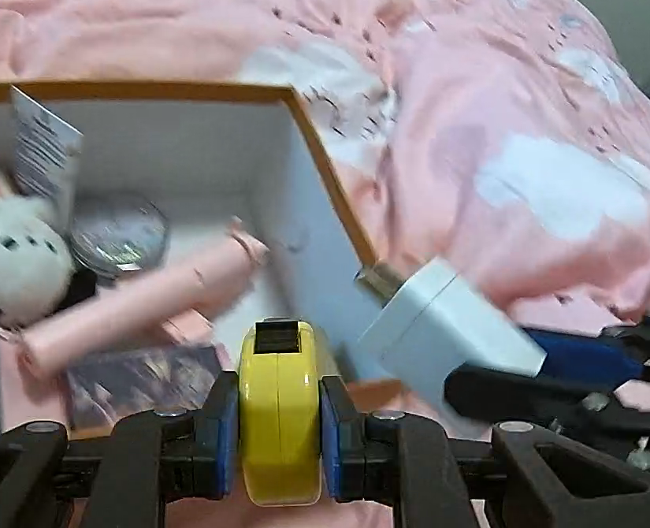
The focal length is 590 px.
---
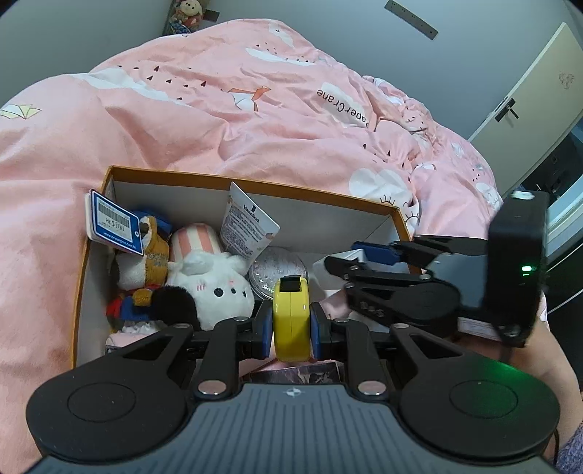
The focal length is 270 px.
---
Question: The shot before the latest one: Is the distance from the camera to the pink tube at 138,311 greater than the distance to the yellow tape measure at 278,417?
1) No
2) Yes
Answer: 2)

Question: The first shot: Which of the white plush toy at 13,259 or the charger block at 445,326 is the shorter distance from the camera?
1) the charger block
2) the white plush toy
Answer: 1)

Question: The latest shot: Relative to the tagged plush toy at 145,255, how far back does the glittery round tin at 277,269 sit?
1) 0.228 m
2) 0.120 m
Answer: 2)

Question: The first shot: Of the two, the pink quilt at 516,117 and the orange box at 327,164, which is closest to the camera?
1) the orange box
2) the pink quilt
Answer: 1)

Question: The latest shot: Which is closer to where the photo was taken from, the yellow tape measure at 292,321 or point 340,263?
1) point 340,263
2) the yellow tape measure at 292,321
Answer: 2)

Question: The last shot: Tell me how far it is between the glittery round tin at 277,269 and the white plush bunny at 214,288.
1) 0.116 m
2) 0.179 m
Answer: 1)

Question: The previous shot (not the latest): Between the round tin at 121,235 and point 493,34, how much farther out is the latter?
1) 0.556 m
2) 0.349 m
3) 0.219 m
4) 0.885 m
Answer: 2)

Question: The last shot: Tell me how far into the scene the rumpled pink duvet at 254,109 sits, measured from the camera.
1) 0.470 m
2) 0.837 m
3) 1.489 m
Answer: 1)

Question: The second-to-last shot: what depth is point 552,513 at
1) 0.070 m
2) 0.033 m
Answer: 1)

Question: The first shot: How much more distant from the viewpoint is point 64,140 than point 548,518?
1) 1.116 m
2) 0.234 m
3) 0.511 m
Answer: 2)

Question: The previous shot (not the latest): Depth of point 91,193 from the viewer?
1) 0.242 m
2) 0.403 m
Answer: 2)

